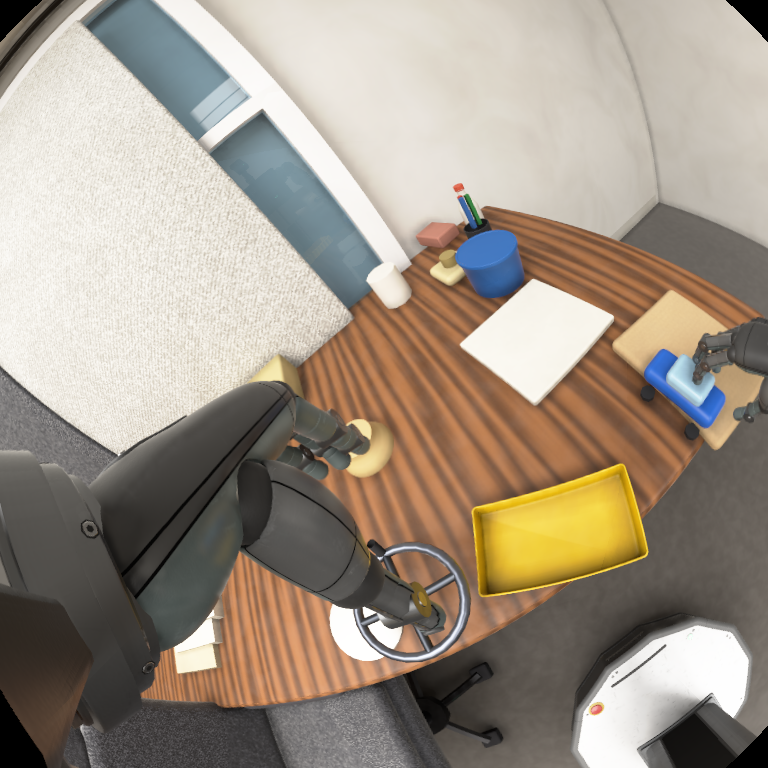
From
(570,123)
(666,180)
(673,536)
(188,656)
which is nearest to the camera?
(188,656)

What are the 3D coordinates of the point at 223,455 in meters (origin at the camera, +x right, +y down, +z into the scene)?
(-0.043, 0.019, 0.075)

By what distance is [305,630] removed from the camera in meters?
0.472

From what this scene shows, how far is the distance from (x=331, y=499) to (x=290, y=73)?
1165mm

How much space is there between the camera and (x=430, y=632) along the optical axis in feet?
0.407

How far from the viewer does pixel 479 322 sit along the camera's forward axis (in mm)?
708

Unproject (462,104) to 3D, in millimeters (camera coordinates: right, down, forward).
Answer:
(299, -1063, 812)

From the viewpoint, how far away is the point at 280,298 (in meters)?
0.901

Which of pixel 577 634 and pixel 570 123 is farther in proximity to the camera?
pixel 570 123

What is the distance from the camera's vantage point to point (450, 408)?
61.6 centimetres

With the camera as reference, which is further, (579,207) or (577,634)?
(579,207)

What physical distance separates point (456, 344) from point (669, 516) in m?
1.041

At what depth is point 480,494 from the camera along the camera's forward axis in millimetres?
480

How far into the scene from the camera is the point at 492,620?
0.344 meters

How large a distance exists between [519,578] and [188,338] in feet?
3.428

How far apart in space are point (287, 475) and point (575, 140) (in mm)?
1853

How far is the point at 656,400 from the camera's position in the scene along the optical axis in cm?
37.7

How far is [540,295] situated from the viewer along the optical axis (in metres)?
0.624

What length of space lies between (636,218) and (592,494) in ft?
7.383

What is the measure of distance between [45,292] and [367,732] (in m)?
1.503

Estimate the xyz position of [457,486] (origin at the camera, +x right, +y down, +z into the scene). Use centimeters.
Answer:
(12.9, 17.9, 51.2)

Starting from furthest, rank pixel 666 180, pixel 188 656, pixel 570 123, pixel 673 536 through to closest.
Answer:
pixel 666 180 > pixel 570 123 > pixel 673 536 > pixel 188 656

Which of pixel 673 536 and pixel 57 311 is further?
pixel 673 536
